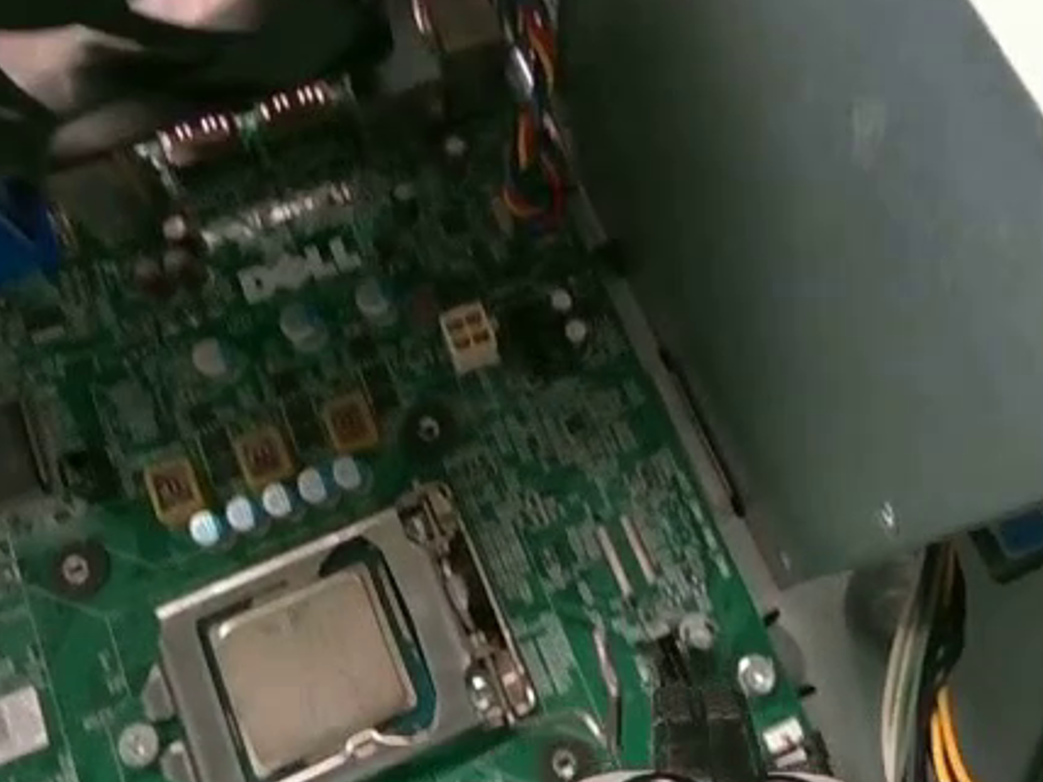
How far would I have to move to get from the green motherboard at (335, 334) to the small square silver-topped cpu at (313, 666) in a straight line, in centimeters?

I'd say 7.1 cm.

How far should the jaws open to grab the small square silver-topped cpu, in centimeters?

Probably around 3.3 cm.

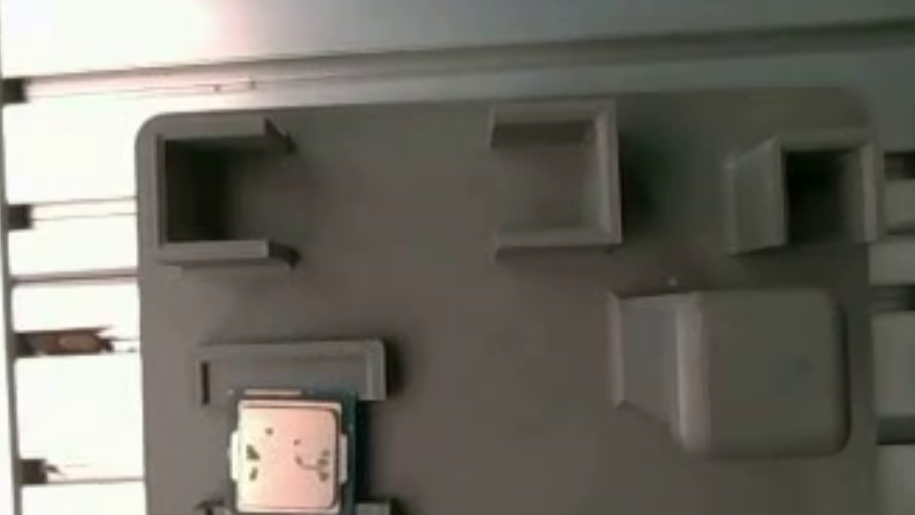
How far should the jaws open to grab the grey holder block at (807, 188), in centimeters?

Probably around 4.2 cm.

